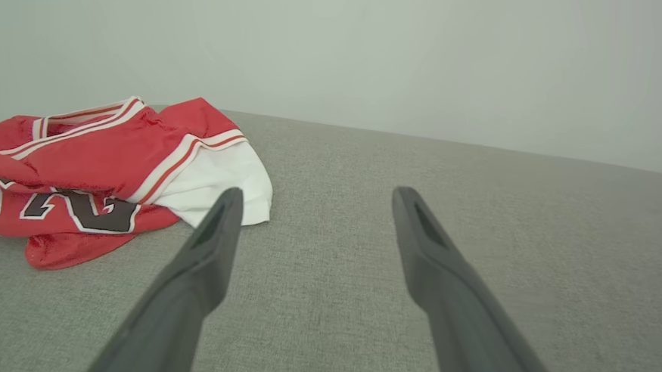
**If I'm looking through this camera, how far away is the surface at column 207, row 93?**
665 millimetres

**Check: the surface at column 655, row 263 nearer than 600 millimetres to camera?**
Yes

**Can you tell me which is farther away, the surface at column 62, row 299 or the surface at column 4, row 98?**
The surface at column 4, row 98

**What distance is there between the surface at column 655, row 263 and the surface at column 547, row 327?**
150 millimetres

